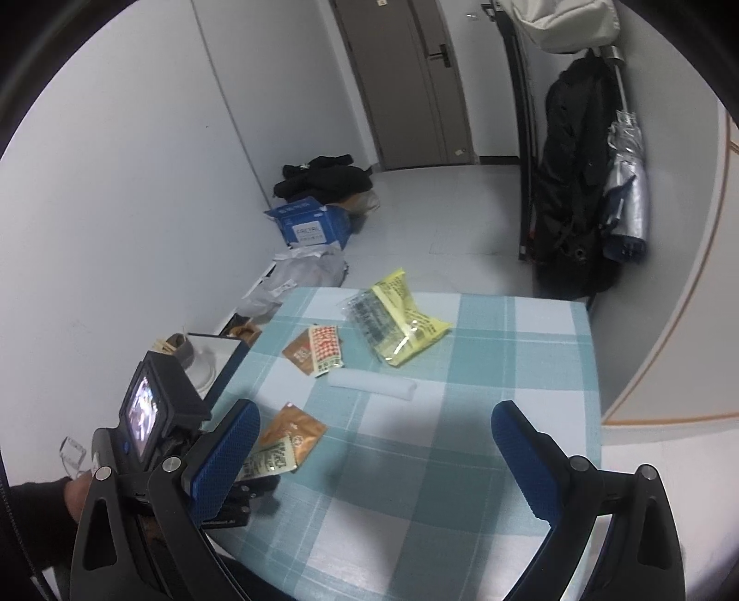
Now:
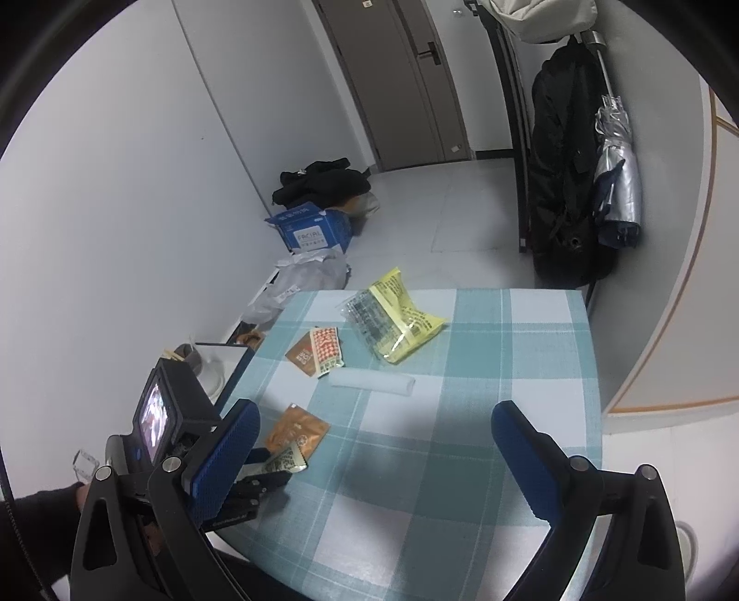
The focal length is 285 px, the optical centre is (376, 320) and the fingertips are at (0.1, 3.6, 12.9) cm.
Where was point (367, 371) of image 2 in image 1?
[367, 372]
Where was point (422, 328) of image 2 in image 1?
[426, 331]
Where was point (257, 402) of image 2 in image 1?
[252, 399]
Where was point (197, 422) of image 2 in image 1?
[188, 416]
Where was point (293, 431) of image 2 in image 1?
[289, 430]
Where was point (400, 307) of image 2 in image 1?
[404, 309]
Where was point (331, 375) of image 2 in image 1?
[330, 375]
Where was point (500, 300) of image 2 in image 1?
[504, 308]
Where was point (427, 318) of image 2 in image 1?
[432, 322]
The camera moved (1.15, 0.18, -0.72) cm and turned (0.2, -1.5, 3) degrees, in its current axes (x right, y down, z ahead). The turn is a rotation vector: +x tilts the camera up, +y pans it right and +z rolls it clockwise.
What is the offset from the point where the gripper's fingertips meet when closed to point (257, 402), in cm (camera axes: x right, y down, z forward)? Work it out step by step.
In image 1: (252, 399)
Lens distortion: small
With the camera's turn undone = (252, 399) rotated by (-0.2, 1.5, -3) degrees = (265, 405)
Disparity in x = 265 - 257 = 8 px, too small to triangulate
Depth: about 32.2 cm
Right of the camera: about -14.7 cm
Down from the camera: about 10.2 cm
From the fingertips = (right, down, depth) - fingertips = (-14.7, 10.2, 32.2) - (0.1, 3.6, 12.9) = (-14.8, 6.6, 19.3) cm
Between the fingers? no
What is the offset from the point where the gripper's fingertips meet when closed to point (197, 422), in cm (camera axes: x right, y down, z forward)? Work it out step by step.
In image 1: (188, 416)
Lens distortion: too large to triangulate
Depth: about 12.6 cm
Right of the camera: about -9.8 cm
Down from the camera: about 5.6 cm
From the fingertips = (right, down, depth) - fingertips = (-9.8, 5.6, 12.6) - (0.1, 3.6, 12.9) = (-9.9, 2.0, -0.3) cm
Between the fingers? no
